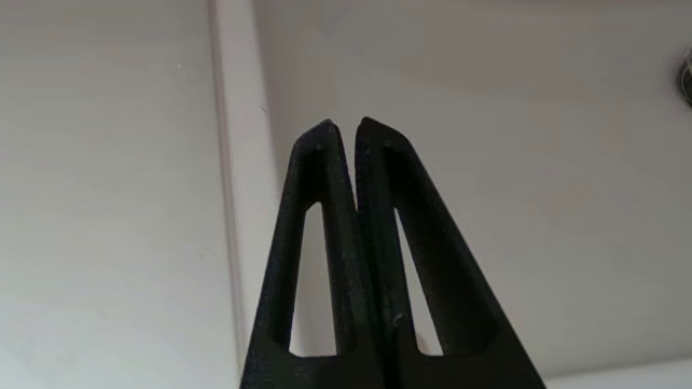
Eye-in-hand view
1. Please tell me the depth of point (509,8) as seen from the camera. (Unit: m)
about 0.467 m
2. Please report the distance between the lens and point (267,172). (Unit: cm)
about 23.5 cm
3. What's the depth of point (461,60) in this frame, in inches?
about 17.2 in
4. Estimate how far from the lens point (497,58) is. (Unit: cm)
about 44.4 cm
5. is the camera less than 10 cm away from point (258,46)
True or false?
false
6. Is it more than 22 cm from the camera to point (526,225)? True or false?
true
